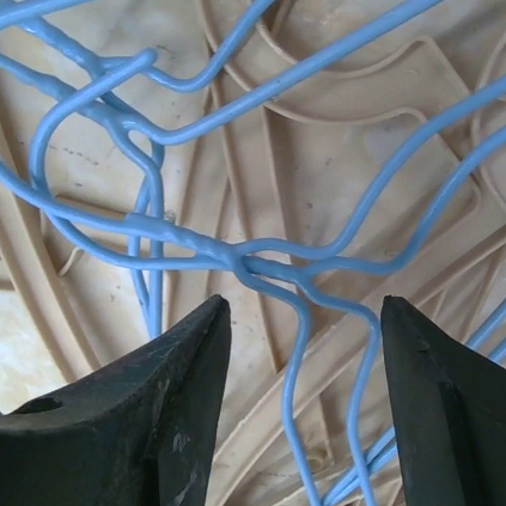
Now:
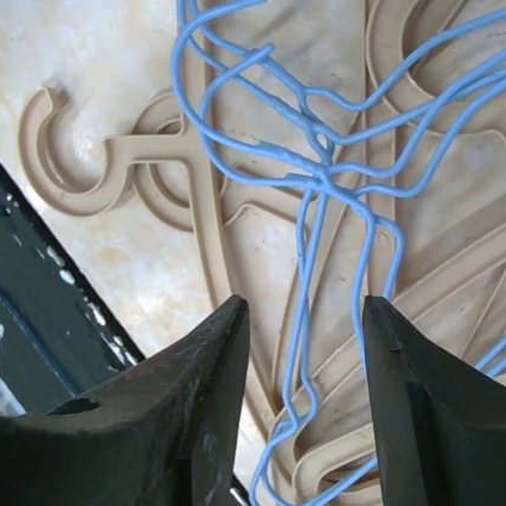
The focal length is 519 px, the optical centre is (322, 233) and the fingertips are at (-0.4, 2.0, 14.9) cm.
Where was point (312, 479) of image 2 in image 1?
out of view
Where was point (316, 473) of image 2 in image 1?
out of view
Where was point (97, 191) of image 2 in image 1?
out of view
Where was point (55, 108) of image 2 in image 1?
out of view
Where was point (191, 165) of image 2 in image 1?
out of view
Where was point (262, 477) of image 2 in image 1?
out of view
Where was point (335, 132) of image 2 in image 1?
[155, 125]
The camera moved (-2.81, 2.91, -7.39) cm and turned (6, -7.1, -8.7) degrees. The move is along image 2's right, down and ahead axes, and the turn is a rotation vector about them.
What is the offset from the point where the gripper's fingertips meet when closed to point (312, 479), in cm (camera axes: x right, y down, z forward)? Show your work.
Match in image 1: out of view, so can't triangulate
Depth by eye ~ 31.3 cm
Right of the camera = (x - centre x) * depth / focal length = (312 - 322) * 31.3 / 519 = -0.6 cm
Down from the camera = (y - centre y) * depth / focal length = (479 - 233) * 31.3 / 519 = 14.8 cm
Offset = (right, down, depth) - fingertips = (-0.6, 14.8, 31.3) - (-0.4, 2.0, 14.9) = (-0.2, 12.8, 16.4) cm
Between the fingers? no
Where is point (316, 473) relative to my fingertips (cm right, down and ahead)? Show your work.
Match in image 1: out of view, so can't triangulate
Depth by eye ~ 31.1 cm
Right of the camera = (x - centre x) * depth / focal length = (316 - 322) * 31.1 / 519 = -0.4 cm
Down from the camera = (y - centre y) * depth / focal length = (473 - 233) * 31.1 / 519 = 14.4 cm
Offset = (right, down, depth) - fingertips = (-0.4, 14.4, 31.1) - (-0.4, 2.0, 14.9) = (0.0, 12.4, 16.2) cm
Between the fingers? no
